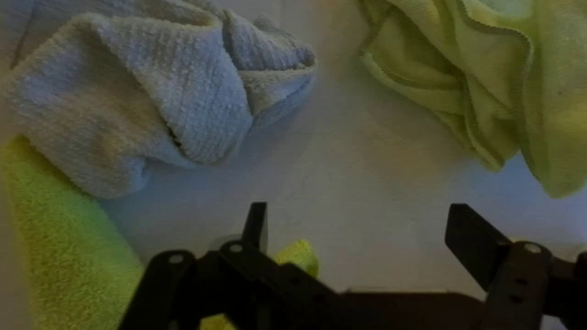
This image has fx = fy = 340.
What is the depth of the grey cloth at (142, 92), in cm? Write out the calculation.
True size ≈ 13.4 cm
Edge pixels: (51, 161), (243, 18)
Size in pixels = √((243 - 51)² + (161 - 18)²) = 239 px
Depth = focal length · true size / size in pixels = 340 · 13.4 / 239 = 19.1 cm
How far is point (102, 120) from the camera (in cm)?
17.9
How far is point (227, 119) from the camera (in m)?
0.198
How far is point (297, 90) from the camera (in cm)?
21.7
